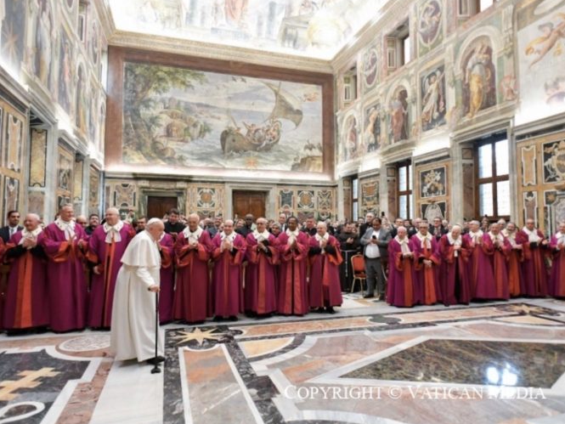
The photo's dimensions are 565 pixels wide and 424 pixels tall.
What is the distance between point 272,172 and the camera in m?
18.6

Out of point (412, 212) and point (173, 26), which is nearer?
point (412, 212)

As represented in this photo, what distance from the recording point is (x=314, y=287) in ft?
22.3

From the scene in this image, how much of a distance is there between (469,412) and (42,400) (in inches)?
141

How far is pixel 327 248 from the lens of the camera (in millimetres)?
6836

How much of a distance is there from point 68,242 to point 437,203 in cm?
1065

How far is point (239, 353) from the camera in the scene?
176 inches

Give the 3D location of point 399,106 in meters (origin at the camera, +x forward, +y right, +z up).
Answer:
(14.21, 4.53, 4.07)

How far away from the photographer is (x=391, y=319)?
6.12m

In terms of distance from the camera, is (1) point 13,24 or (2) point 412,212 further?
(2) point 412,212

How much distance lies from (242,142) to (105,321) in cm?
1371

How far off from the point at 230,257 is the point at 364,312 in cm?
264

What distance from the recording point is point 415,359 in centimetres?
417

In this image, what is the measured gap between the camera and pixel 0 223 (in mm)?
6539

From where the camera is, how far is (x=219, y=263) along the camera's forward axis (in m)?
6.32

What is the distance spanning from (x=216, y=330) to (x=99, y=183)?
12.5 m

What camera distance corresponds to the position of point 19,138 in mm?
7248

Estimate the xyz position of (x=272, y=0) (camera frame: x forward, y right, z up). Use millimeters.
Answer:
(16867, -460, 9681)

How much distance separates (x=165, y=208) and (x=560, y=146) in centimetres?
1491

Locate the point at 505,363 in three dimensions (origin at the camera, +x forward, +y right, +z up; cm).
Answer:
(402, 244, -165)

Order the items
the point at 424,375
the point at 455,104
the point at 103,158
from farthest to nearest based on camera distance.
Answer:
the point at 103,158 > the point at 455,104 > the point at 424,375

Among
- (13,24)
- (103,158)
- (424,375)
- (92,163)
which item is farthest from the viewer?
(103,158)

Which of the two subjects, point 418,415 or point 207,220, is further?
point 207,220
